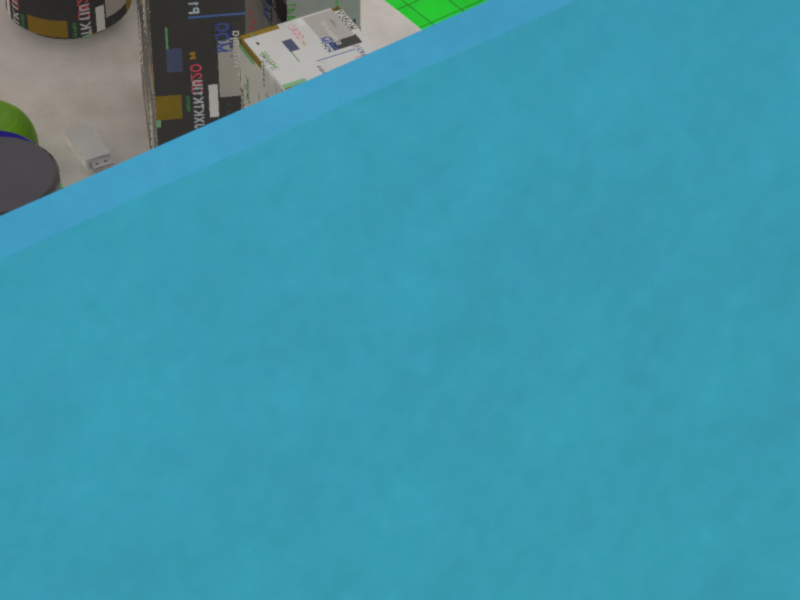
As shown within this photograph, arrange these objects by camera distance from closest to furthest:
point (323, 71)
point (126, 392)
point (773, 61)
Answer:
1. point (126, 392)
2. point (773, 61)
3. point (323, 71)

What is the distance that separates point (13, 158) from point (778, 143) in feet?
1.368

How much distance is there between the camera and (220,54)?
1.849 meters

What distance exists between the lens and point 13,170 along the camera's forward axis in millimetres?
1526

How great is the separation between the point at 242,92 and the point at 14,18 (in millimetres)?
398

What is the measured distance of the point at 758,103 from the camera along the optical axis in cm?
129.0

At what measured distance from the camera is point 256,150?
3.652ft

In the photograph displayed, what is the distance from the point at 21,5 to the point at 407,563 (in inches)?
36.31

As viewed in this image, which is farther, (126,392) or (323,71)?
(323,71)

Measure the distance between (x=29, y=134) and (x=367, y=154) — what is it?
0.875 meters

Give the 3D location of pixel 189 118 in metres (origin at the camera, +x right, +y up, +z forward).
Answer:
(-0.129, 0.111, 1.878)

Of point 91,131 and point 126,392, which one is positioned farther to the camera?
point 91,131

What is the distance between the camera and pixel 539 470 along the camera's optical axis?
4.388 feet

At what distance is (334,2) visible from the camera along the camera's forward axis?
2041 mm

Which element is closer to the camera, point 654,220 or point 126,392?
point 126,392

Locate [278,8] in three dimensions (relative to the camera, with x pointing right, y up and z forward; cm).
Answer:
(-8.1, 19.4, 204.3)

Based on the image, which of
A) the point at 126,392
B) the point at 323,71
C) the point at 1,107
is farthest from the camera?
the point at 1,107

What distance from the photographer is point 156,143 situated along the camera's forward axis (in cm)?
190.9

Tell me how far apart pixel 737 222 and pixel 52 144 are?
2.716ft

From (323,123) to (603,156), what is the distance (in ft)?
0.526

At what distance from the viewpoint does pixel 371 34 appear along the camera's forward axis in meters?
2.156

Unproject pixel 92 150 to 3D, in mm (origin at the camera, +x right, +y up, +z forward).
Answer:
(-205, 99, 2042)

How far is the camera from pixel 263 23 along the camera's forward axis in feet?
6.829
